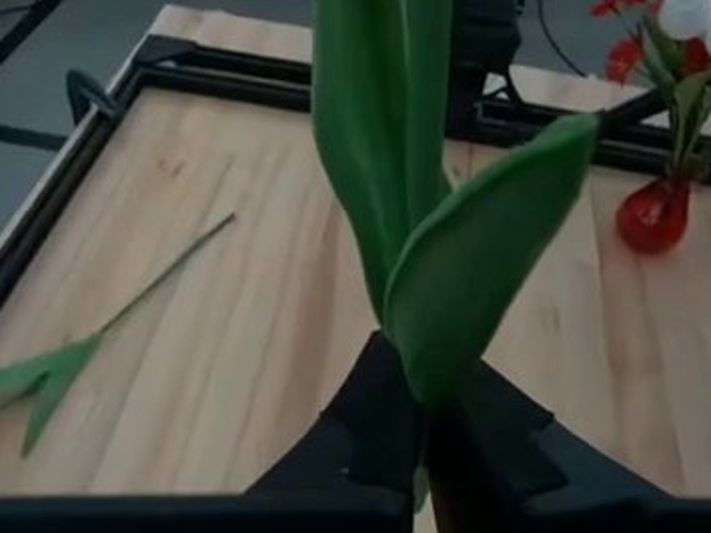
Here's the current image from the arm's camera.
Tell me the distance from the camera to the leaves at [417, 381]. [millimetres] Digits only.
86
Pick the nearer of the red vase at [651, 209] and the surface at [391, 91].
surface at [391, 91]
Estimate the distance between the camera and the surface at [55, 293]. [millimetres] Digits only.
566
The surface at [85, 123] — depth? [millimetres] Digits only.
698
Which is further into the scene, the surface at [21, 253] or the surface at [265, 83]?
surface at [265, 83]
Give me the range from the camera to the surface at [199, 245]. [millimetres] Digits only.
616
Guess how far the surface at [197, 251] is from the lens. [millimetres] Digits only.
612
